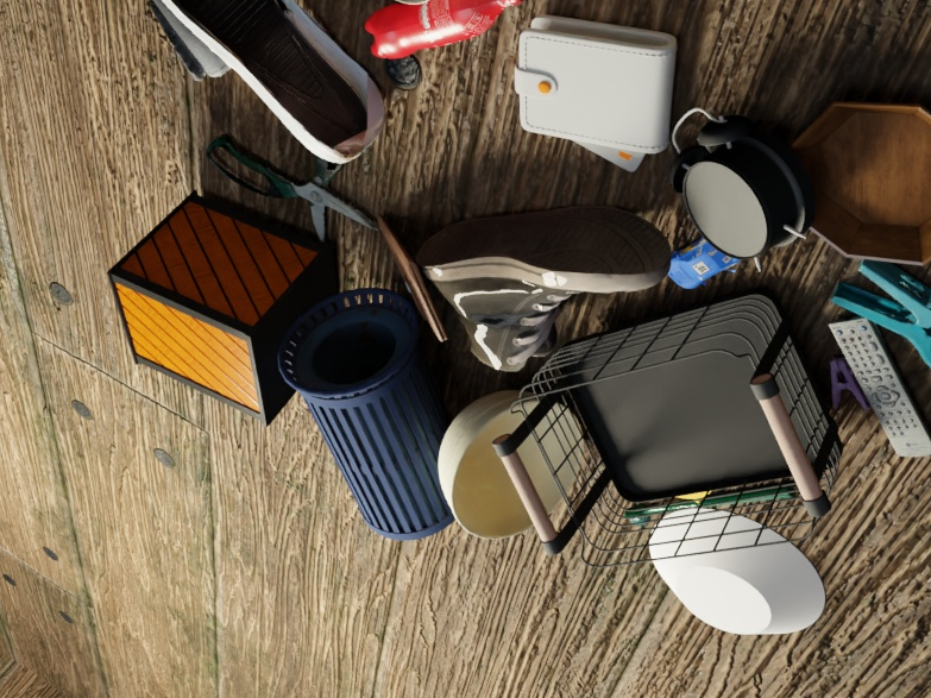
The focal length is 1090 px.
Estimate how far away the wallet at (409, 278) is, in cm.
99.9
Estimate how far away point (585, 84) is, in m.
0.80
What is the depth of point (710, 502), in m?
1.02
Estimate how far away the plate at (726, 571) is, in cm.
107.0
